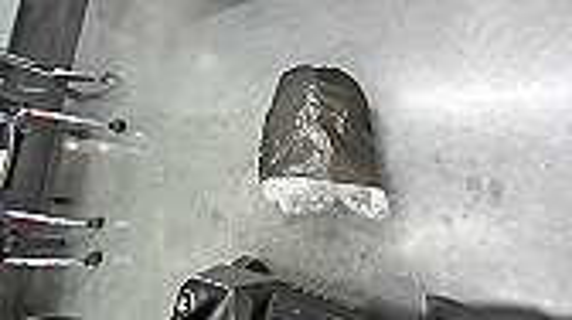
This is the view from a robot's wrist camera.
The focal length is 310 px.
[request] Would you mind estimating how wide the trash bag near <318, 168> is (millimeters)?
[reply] around 255 millimeters
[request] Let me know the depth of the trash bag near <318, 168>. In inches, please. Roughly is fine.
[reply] around 26 inches
